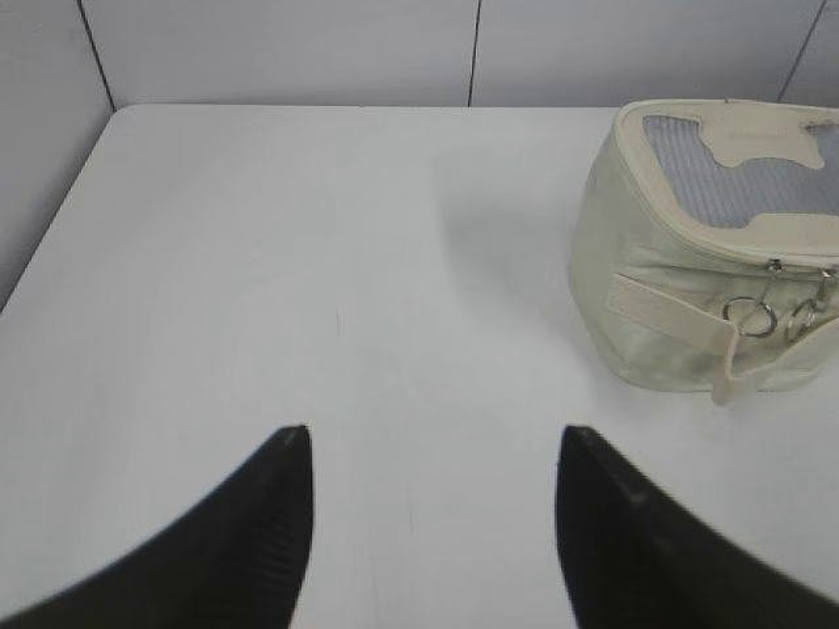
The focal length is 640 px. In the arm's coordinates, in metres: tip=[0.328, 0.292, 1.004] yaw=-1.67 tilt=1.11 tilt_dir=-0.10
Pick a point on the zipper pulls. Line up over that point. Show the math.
Zipper pulls: pixel (774, 316)
Spot straight below the gripper: below the picture
Error right in the picture ≈ 0.199 m
Error up in the picture ≈ 0.190 m
Picture right, in the arm's axes = (cos(yaw), sin(yaw)) = (cos(-1.67), sin(-1.67)) = (-0.099, -0.995)
Picture up, in the arm's axes = (-sin(yaw), cos(yaw)) = (0.995, -0.099)
Move = error right × picture right + error up × picture up = 0.199 × (-0.099, -0.995) + 0.190 × (0.995, -0.099) = (0.169, -0.217) m
Goal = tip + move = (0.328, 0.292) + (0.169, -0.217) = (0.497, 0.075) m
Length of the move = √(0.169² + (-0.217)²) = 0.275 m
Already lined up (within 0.02 m)? 0.275 ≥ 0.02, so no
